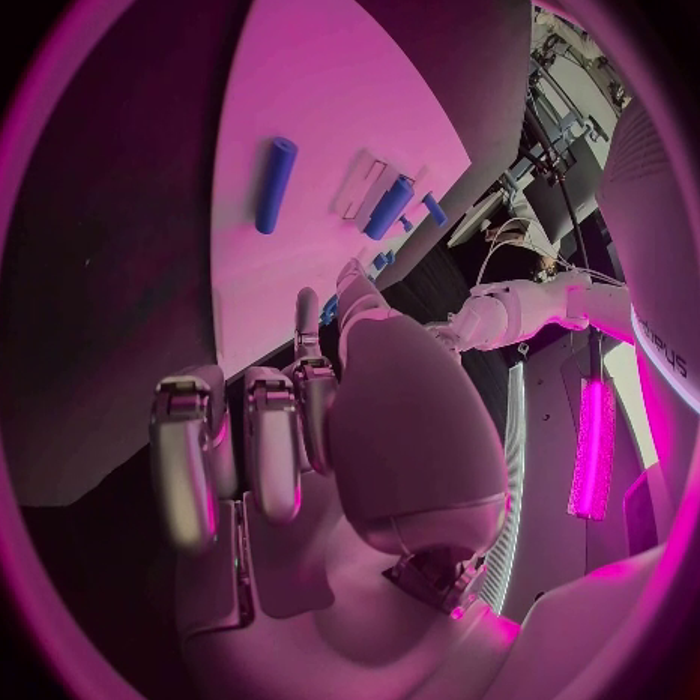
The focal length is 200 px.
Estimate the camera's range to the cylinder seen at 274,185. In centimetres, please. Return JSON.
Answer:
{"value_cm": 9.1}
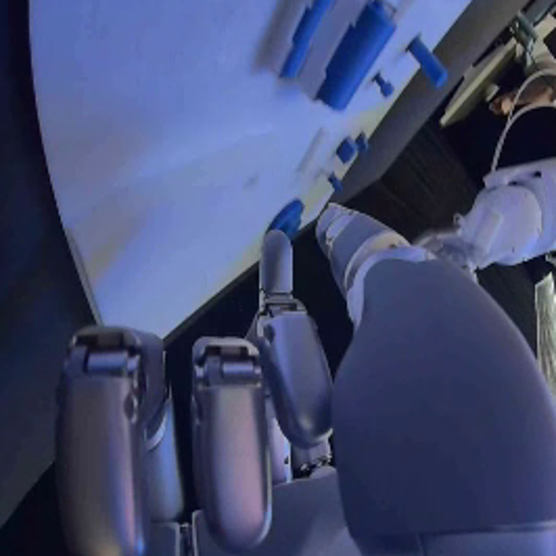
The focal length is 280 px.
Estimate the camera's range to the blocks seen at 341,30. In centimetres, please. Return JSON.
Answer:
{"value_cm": 13.1}
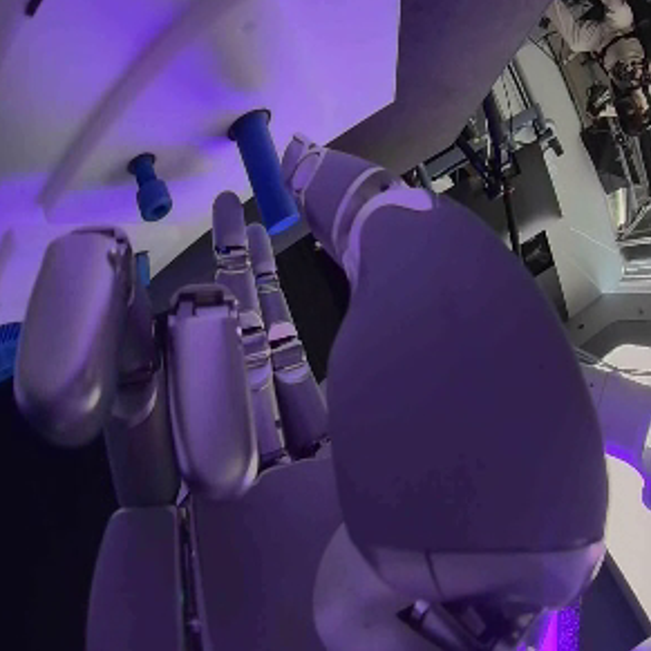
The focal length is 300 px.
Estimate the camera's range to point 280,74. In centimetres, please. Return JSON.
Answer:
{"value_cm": 10.5}
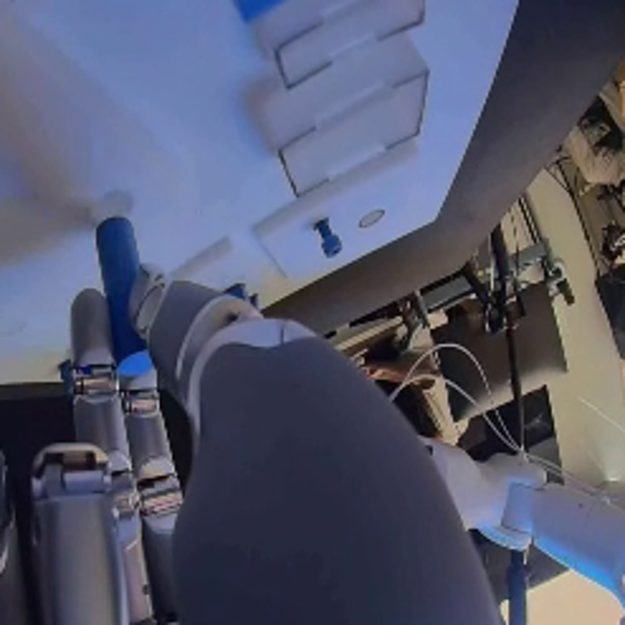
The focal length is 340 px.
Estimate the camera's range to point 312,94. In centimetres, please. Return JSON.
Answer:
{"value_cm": 12.5}
